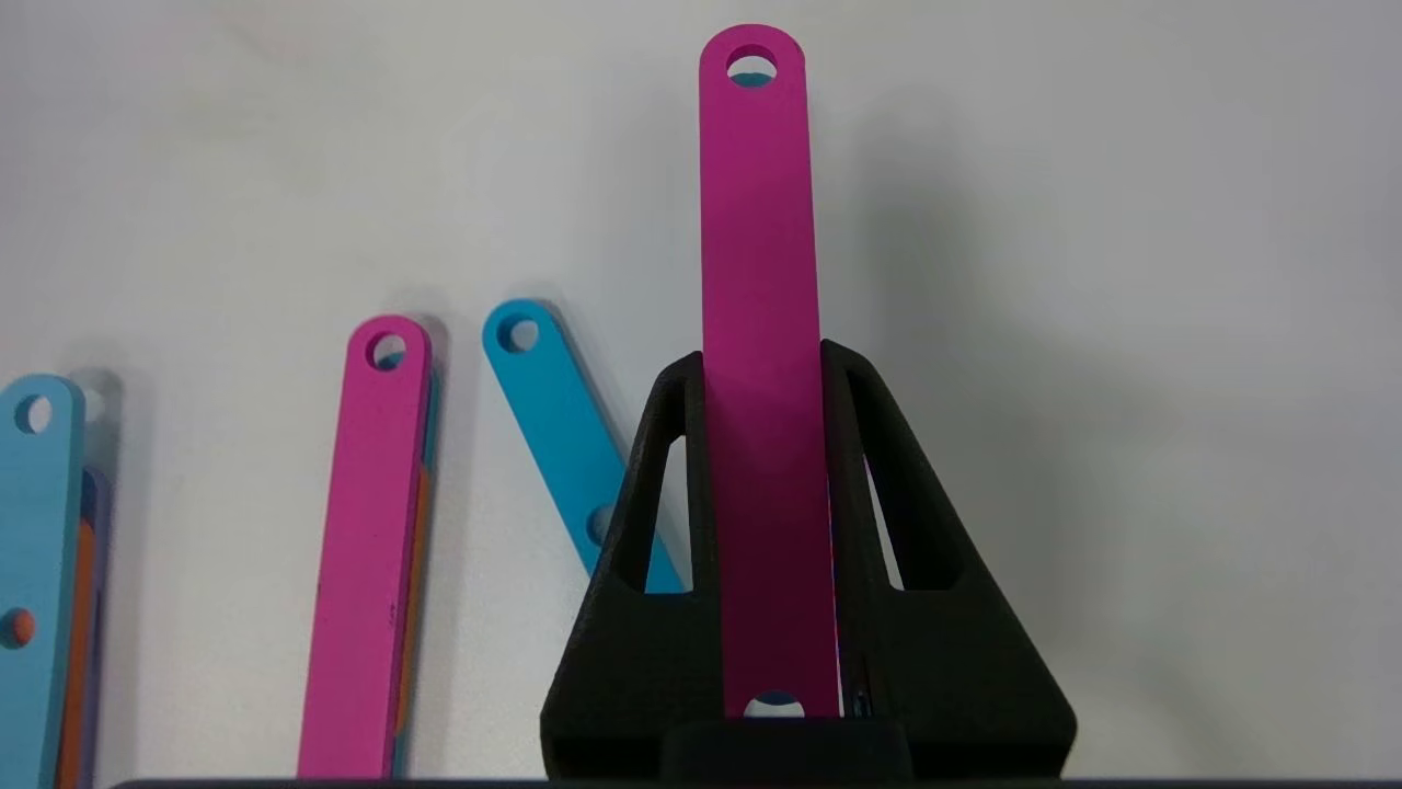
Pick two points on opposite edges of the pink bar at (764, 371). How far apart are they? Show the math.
Real size ≈ 2.0 cm
Endpoints: (704, 375), (821, 368)
Apparent size = sqrt((821 - 704)^2 + (375 - 368)^2) = 117 px
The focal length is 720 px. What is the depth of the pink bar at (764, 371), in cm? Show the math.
Distance from the camera = focal length * real size / apparent size = 720 * 2.0 / 117 = 12.3 cm
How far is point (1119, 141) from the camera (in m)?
0.173
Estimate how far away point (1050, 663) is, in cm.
15.5
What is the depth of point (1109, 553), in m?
0.157
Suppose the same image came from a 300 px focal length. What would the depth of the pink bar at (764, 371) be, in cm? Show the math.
Distance from the camera = focal length * real size / apparent size = 300 * 2.0 / 117 = 5.1 cm
